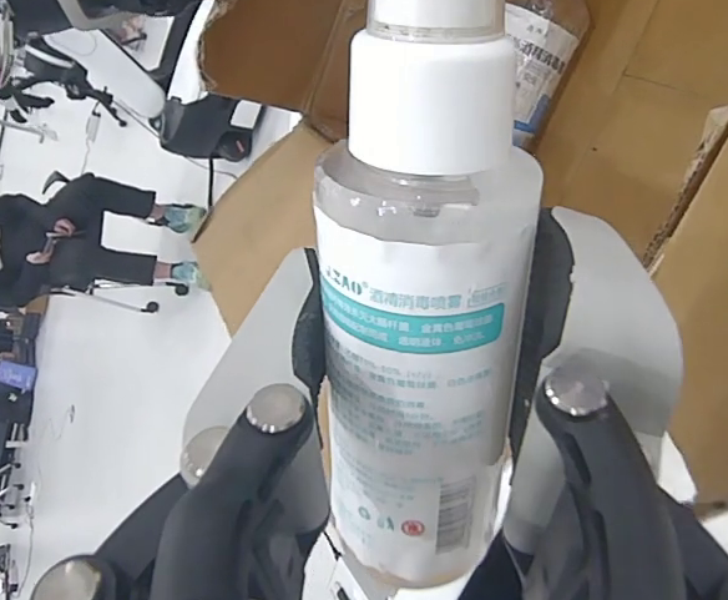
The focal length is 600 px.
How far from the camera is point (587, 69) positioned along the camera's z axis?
15.74 inches

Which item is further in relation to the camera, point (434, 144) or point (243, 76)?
point (243, 76)

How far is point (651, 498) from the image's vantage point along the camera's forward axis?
0.07m

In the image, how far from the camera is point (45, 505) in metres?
4.39

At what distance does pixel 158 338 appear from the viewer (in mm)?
3027

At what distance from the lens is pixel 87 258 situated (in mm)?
2482

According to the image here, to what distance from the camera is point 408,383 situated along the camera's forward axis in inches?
4.14

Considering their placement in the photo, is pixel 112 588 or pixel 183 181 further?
pixel 183 181

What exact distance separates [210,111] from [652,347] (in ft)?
7.55

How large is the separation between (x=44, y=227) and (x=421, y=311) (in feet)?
8.96

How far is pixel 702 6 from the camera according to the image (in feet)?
1.08

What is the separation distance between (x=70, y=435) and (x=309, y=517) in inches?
177.54

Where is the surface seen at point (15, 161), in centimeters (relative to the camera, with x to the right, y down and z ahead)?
(-277.6, -110.4, 492.7)

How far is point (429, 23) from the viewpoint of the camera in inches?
3.37

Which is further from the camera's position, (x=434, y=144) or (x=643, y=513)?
(x=434, y=144)

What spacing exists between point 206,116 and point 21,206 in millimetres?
902

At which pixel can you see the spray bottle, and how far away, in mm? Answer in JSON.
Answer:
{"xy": [416, 227], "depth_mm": 93}

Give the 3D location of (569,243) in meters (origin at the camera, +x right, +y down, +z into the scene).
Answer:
(0.036, -0.010, 0.104)
